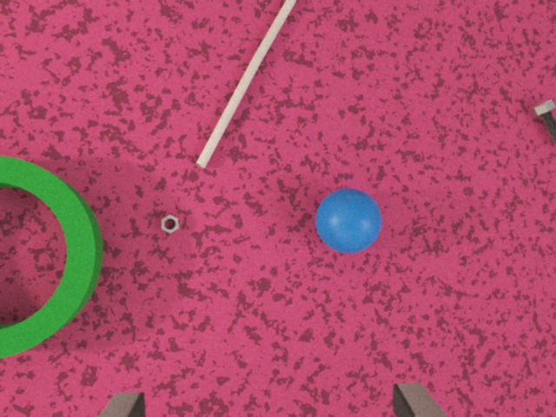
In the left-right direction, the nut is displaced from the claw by 6 centimeters left.
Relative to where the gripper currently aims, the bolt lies 21 centimeters right and 11 centimeters up.
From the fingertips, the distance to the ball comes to 12 centimeters.
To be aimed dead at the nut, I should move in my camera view up.
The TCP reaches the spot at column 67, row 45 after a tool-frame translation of 12 centimeters left, 15 centimeters up and 14 centimeters forward.
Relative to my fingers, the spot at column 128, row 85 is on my left.
